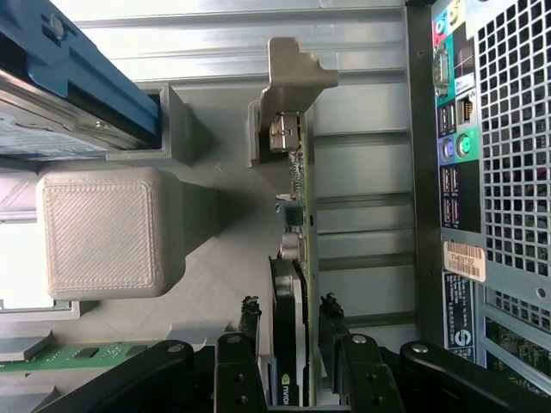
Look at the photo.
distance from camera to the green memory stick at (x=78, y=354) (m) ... 0.196
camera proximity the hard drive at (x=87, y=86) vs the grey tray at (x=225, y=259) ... hard drive
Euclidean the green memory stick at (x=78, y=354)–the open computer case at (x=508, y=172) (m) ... 0.245
